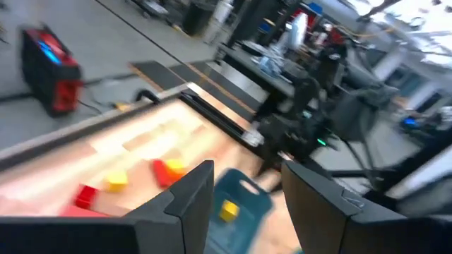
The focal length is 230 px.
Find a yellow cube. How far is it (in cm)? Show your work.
Location: (229, 208)
Endpoints: (224, 220), (233, 203)
Size in the image = √((233 − 224)² + (220 − 203)²) = 19 px
Real size ≈ 4.5 cm
Distance from the camera = focal length × real size / size in the image = 230 × 4.5 / 19 = 54.5 cm
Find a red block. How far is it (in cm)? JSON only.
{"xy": [85, 197], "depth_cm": 40.3}
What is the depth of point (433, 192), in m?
1.481
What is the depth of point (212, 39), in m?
4.839
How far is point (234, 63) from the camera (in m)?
1.163
